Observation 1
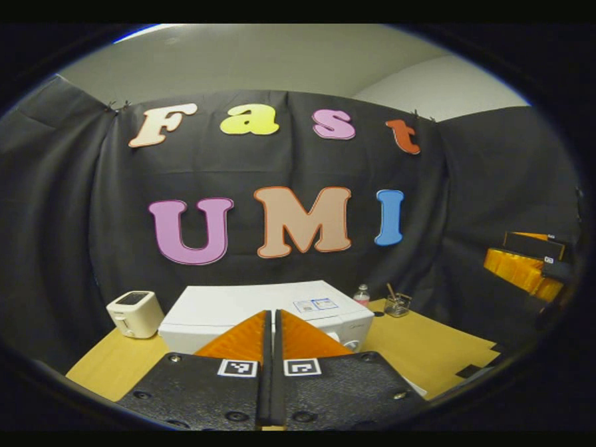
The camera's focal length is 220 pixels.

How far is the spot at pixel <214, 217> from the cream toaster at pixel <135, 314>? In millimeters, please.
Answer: 385
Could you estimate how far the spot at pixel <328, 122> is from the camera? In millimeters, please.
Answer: 640
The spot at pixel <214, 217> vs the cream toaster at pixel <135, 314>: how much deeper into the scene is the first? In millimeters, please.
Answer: 225
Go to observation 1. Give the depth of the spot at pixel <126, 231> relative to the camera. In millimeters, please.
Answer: 513
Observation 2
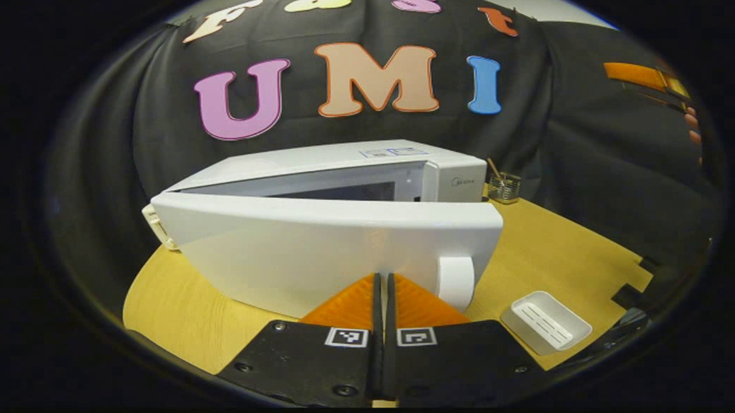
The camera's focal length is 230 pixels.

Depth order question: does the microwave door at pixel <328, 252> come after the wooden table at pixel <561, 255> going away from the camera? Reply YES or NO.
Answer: NO
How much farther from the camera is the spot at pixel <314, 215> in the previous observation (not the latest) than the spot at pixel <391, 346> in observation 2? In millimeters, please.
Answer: 582
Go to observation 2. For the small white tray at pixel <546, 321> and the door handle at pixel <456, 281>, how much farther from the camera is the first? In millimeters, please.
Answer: 75
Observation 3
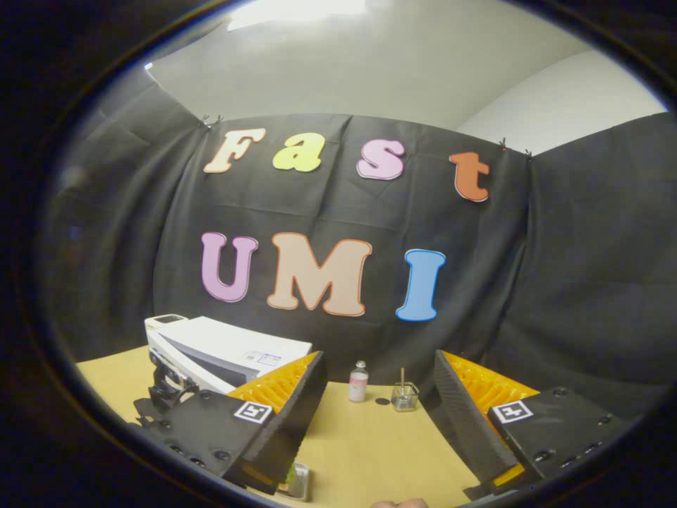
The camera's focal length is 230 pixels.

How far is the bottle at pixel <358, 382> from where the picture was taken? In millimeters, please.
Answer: 648
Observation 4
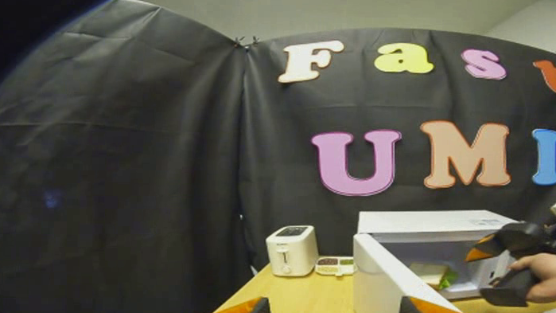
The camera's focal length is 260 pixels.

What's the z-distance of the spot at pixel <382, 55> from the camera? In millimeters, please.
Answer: 856
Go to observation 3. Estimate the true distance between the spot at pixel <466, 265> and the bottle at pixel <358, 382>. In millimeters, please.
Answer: 658
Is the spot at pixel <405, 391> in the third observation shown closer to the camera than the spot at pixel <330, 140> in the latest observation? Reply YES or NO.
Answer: YES
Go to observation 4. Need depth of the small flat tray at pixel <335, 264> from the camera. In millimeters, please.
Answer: 725
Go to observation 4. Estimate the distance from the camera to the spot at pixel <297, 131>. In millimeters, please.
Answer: 951
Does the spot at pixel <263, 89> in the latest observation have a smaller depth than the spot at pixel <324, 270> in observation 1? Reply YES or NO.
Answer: NO
